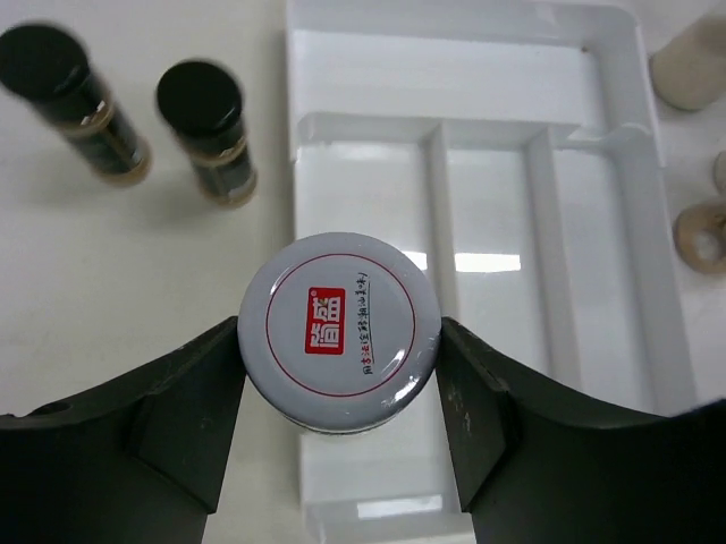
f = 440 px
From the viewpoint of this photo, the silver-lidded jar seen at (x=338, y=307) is 136 mm away.
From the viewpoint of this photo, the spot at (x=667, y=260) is 312 mm away.
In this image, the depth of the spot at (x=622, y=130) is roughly 327 mm.
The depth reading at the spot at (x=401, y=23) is 338 mm.
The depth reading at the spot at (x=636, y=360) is 327 mm.
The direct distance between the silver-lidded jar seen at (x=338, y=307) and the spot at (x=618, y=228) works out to 302 mm.
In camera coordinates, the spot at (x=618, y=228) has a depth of 345 mm.
